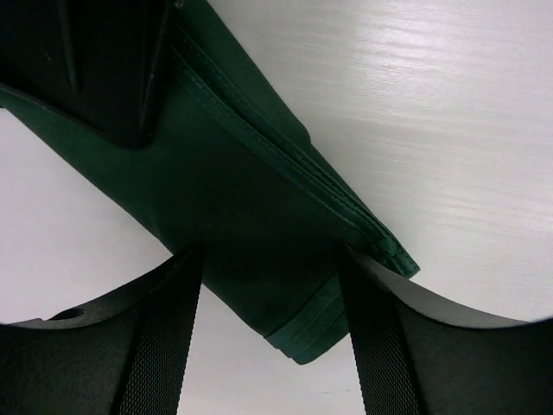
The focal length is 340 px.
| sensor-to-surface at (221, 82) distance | 12.7 centimeters |
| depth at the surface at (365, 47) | 12.4 centimeters |
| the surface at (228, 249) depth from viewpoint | 15.7 centimeters |
